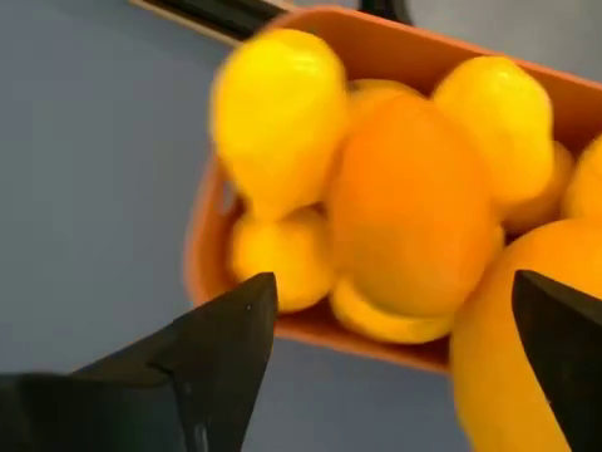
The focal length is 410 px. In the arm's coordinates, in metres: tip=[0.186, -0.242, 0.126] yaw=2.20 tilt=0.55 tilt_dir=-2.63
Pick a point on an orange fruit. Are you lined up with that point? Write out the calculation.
Orange fruit: at (417, 230)
Going straight down, the gripper lands at: (376, 296)
Offset right in the picture ≈ 0.012 m
Offset up in the picture ≈ 0.022 m
Picture right, in the arm's axes = (cos(yaw), sin(yaw)) = (cos(2.20), sin(2.20)) = (-0.589, 0.808)
Picture up, in the arm's axes = (-sin(yaw), cos(yaw)) = (-0.808, -0.589)
Move = offset right × picture right + offset up × picture up = 0.012 × (-0.589, 0.808) + 0.022 × (-0.808, -0.589) = (-0.025, -0.003) m
Goal = tip + move = (0.186, -0.242) + (-0.025, -0.003) = (0.161, -0.245) m
Distance to move = √((-0.025)² + (-0.003)²) = 0.025 m
Lined up (within 0.02 m)? 0.025 ≥ 0.02, so no
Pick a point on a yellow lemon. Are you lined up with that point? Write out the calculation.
Yellow lemon: at (282, 246)
Going straight down, the gripper lands at: (376, 296)
Offset right in the picture ≈ -0.035 m
Offset up in the picture ≈ 0.019 m
Picture right, in the arm's axes = (cos(yaw), sin(yaw)) = (cos(2.20), sin(2.20)) = (-0.589, 0.808)
Picture up, in the arm's axes = (-sin(yaw), cos(yaw)) = (-0.808, -0.589)
Move = offset right × picture right + offset up × picture up = -0.035 × (-0.589, 0.808) + 0.019 × (-0.808, -0.589) = (0.005, -0.039) m
Goal = tip + move = (0.186, -0.242) + (0.005, -0.039) = (0.191, -0.281) m
Distance to move = √(0.005² + (-0.039)²) = 0.039 m
Lined up (within 0.02 m)? 0.039 ≥ 0.02, so no
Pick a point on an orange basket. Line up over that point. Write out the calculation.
Orange basket: at (391, 50)
Going straight down, the gripper lands at: (376, 296)
Offset right in the picture ≈ 0.011 m
Offset up in the picture ≈ 0.110 m
Picture right, in the arm's axes = (cos(yaw), sin(yaw)) = (cos(2.20), sin(2.20)) = (-0.589, 0.808)
Picture up, in the arm's axes = (-sin(yaw), cos(yaw)) = (-0.808, -0.589)
Move = offset right × picture right + offset up × picture up = 0.011 × (-0.589, 0.808) + 0.110 × (-0.808, -0.589) = (-0.095, -0.056) m
Goal = tip + move = (0.186, -0.242) + (-0.095, -0.056) = (0.091, -0.298) m
Distance to move = √((-0.095)² + (-0.056)²) = 0.110 m
Lined up before the move (within 0.02 m)? 0.110 ≥ 0.02, so no
